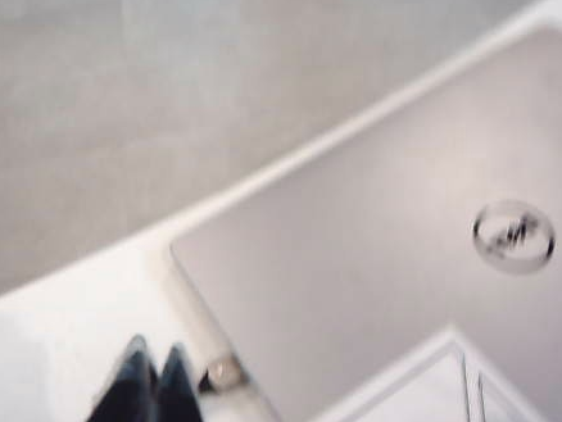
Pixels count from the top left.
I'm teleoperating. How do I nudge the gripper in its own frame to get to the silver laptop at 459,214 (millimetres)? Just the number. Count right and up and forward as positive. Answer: +149, -120, +207
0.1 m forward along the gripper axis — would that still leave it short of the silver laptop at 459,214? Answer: Yep.
